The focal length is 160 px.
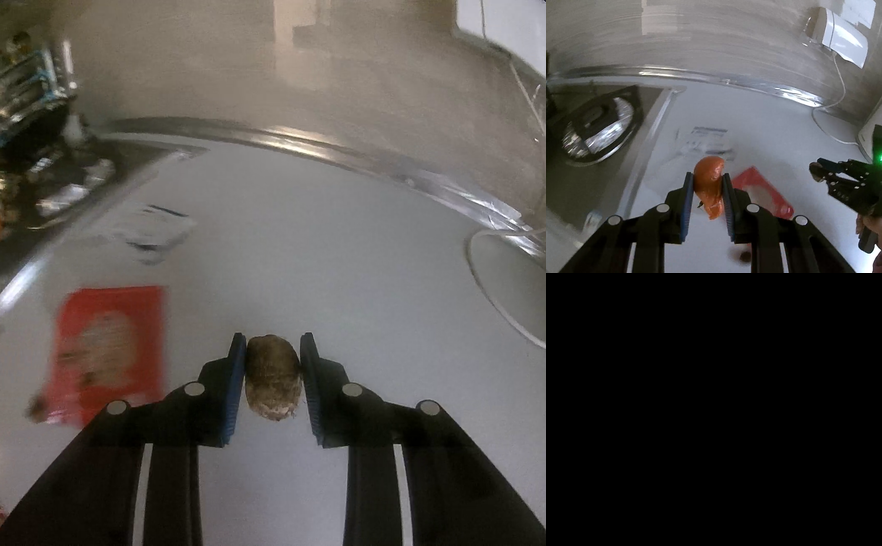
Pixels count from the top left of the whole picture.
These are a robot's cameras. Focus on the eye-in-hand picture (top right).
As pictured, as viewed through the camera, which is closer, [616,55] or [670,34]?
[670,34]

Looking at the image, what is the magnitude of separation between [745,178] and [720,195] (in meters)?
0.15

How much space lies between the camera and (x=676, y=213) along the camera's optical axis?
0.07m

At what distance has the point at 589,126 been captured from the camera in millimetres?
247

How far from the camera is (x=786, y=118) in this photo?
40.0 cm

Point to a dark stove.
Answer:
(588,128)

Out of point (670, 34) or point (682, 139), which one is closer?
point (682, 139)

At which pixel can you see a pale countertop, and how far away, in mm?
(774, 133), 352 mm

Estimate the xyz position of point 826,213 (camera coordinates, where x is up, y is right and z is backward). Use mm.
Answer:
(-149, 225, -227)

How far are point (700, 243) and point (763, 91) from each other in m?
0.44

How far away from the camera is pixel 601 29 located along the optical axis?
0.33 m

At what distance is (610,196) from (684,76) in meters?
0.39

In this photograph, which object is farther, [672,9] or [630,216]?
[672,9]

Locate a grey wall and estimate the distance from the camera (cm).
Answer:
(710,25), 34.3 cm

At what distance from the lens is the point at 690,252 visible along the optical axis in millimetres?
173

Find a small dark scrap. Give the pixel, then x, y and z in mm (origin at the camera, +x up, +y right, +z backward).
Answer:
(745, 256), at (-169, 47, -174)

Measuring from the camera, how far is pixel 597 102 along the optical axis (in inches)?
11.42

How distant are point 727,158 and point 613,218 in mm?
242

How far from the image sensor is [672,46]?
0.39 metres

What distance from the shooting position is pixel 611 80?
42.2 cm

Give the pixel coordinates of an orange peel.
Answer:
[708, 185]

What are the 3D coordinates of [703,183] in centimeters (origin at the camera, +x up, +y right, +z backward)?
(-3.7, -0.8, -12.0)
